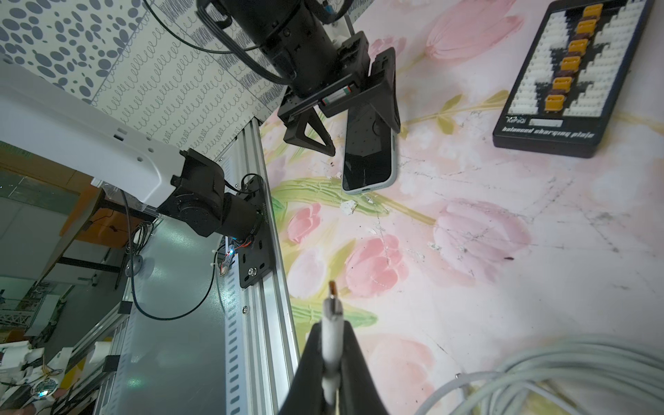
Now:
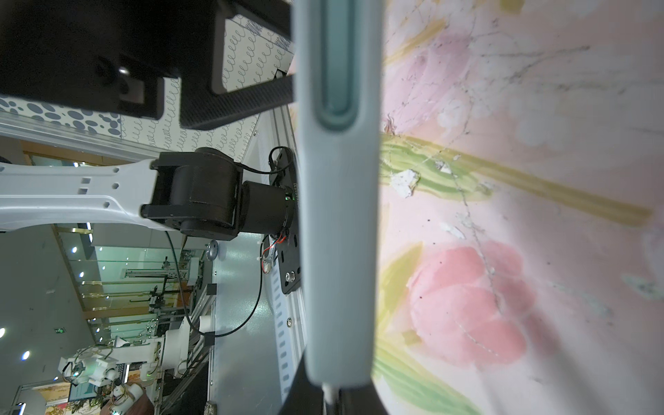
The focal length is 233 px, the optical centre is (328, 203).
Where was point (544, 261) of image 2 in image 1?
[406, 241]
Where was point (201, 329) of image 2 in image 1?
[95, 358]
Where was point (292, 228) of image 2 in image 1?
[257, 235]
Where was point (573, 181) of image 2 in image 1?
[416, 209]
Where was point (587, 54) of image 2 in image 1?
[423, 163]
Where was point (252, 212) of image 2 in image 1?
[231, 216]
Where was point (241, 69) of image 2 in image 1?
[224, 107]
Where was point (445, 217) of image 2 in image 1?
[368, 224]
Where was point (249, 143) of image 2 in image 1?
hidden
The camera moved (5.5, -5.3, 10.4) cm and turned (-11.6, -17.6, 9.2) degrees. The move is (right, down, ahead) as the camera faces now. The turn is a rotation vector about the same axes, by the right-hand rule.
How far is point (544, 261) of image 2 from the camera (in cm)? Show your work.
In image 1: (406, 241)
Lens distortion: small
Without the rotation = (406, 241) rotated by (11.6, 17.6, -9.2) degrees = (499, 174)
Parallax in y = 174 − 261 = -87 px
Pixels from centre = 174 − 203 = -29 px
Depth = (focal length × move down − pixels from centre × move ahead) / parallax = (233 × (-5.3) − (-29) × 10.4) / (-87) = (-1234.9 − (-301.6)) / (-87) = -933.3 / (-87) = 10.7 cm
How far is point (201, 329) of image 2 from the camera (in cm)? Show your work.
In image 1: (95, 358)
Lens distortion: small, but non-square pixels can throw off triangulation
Estimated depth ≈ 67.8 cm
